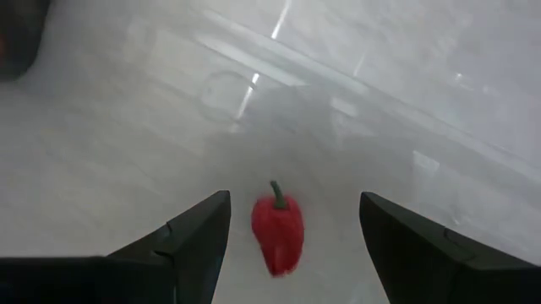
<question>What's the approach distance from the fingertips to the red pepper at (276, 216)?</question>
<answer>1.7 cm</answer>
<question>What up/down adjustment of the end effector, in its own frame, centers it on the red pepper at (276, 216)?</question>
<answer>down: 1.9 cm</answer>
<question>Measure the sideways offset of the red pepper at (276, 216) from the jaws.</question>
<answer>left: 0.8 cm</answer>
